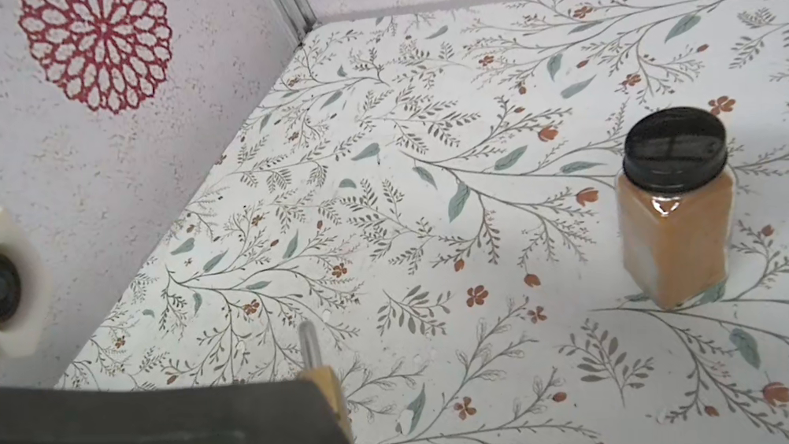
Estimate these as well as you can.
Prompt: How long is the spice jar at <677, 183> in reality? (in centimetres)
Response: 10.9

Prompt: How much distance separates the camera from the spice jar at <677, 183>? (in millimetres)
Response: 246

